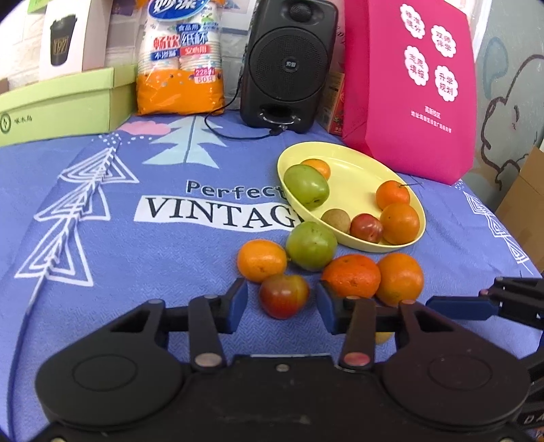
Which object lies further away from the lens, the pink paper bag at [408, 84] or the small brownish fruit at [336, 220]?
pink paper bag

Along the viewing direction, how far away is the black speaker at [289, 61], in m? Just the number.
0.314

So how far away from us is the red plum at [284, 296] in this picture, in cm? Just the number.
14.8

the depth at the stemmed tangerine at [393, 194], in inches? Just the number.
10.4

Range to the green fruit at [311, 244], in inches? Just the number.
6.7

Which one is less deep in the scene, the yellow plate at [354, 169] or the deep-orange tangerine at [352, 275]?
deep-orange tangerine

